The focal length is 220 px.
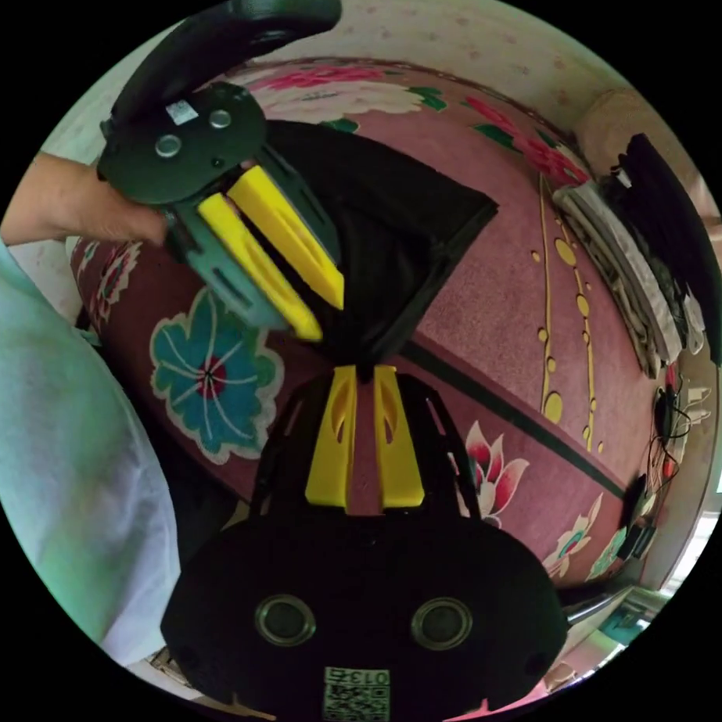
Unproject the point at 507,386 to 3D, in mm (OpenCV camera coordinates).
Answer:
(160, 27, 207)

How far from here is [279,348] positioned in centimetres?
20.6

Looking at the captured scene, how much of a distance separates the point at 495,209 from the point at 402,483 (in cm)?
34.8

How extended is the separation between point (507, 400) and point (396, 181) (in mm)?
304

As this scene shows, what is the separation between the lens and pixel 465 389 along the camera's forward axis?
20.5 cm

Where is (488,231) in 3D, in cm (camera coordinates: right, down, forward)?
(17.6, -18.1, 24.5)

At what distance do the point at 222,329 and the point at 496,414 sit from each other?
30.7cm

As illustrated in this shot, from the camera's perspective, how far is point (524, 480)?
190 mm

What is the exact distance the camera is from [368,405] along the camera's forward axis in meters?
0.201

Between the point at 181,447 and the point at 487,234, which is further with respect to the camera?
the point at 487,234

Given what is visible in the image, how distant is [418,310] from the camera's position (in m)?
0.203

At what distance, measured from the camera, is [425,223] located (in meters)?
0.220

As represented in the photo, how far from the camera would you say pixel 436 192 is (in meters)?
0.232

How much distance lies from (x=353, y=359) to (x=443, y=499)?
0.149m

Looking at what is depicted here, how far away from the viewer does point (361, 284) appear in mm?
206

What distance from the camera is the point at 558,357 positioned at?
8.51 inches

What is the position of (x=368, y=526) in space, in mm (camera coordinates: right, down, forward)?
(2, 42, 46)

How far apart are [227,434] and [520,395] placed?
323 mm

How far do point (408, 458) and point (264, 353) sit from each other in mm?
182

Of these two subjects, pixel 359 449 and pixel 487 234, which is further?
pixel 487 234
